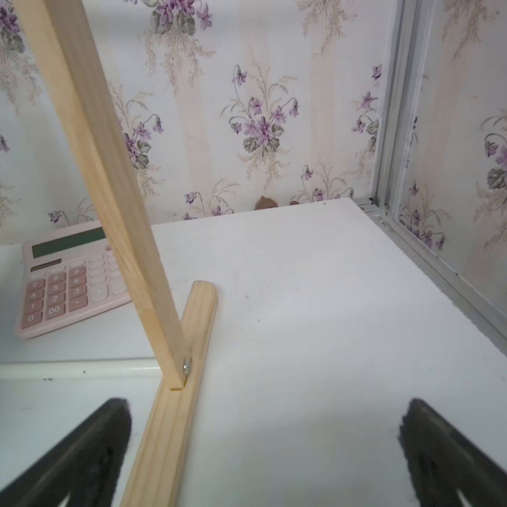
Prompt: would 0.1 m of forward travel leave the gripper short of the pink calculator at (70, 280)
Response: Yep

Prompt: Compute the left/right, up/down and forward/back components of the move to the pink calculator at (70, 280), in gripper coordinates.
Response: Left 0.224 m, then down 0.089 m, then forward 0.221 m

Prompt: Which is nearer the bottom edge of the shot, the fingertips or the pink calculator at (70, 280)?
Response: The fingertips

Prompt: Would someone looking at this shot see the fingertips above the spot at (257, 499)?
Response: Yep

